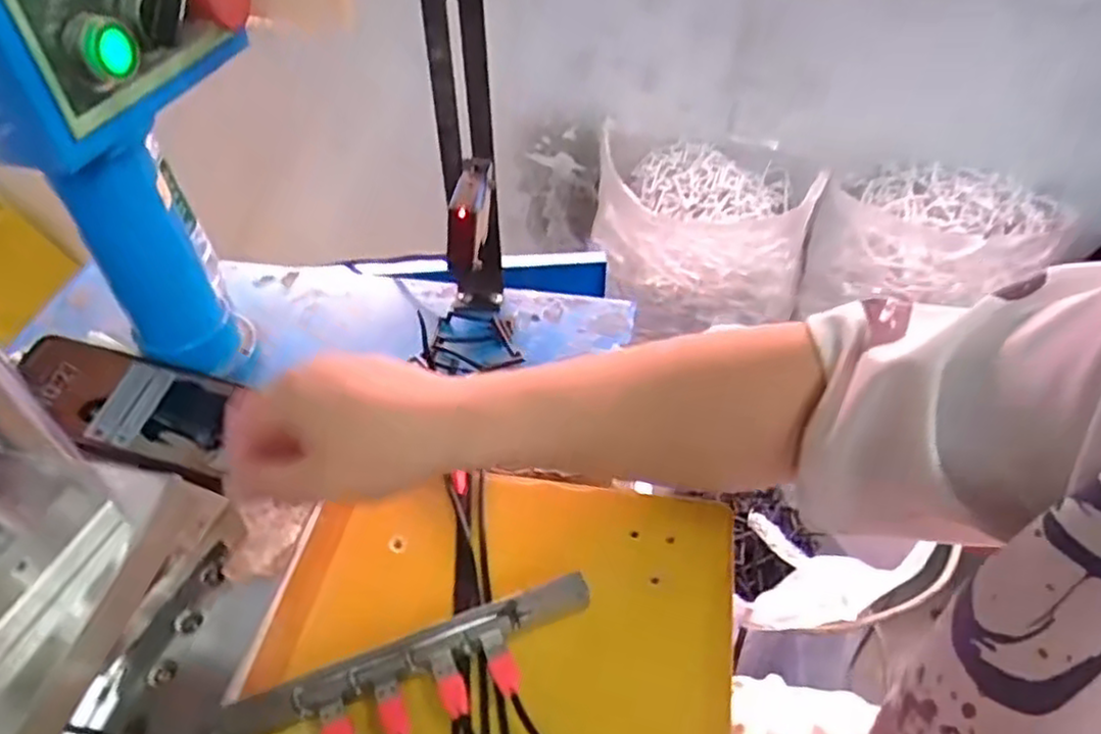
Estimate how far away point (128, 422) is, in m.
0.48
